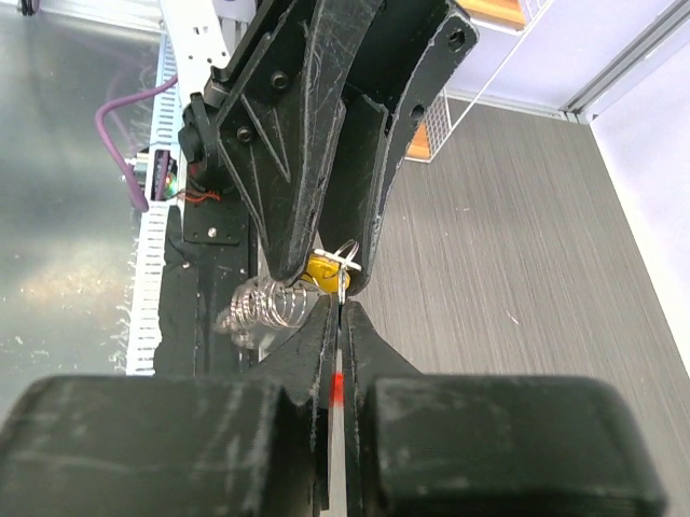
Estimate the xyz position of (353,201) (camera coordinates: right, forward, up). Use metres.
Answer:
(0.003, 0.180, 0.024)

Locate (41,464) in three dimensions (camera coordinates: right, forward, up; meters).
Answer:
(-0.022, 0.030, -0.015)

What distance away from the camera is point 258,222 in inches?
6.81

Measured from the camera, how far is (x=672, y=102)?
753 millimetres

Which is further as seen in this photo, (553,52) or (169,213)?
(553,52)

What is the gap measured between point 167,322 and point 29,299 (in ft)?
0.455

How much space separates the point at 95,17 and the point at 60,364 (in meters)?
0.497

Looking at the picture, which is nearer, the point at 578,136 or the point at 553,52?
the point at 553,52

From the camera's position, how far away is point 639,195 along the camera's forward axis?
79.8 centimetres

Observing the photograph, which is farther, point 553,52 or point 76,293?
point 553,52

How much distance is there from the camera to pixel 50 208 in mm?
481

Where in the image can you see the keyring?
(345, 261)

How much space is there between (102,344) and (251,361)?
157mm

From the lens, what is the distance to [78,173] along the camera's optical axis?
0.508 m

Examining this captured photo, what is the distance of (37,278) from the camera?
0.447 meters

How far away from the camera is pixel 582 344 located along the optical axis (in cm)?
64.6

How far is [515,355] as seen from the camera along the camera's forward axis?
23.63 inches

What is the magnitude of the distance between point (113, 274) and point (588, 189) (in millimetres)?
810
